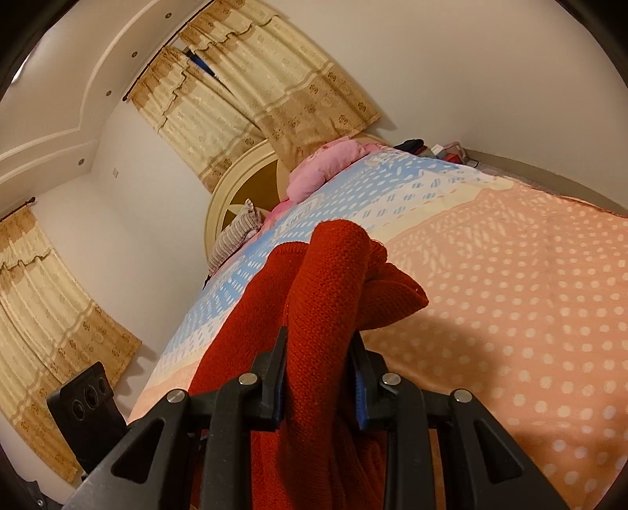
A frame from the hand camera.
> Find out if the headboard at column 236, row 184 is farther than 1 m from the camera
yes
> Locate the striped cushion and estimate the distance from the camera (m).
column 236, row 235, 1.8 m
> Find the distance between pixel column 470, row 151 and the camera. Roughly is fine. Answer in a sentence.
Seen from the camera, pixel column 470, row 151 lies at a depth of 1.5 m.
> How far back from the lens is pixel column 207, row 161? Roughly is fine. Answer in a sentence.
The camera sees pixel column 207, row 161 at a depth of 1.8 m.
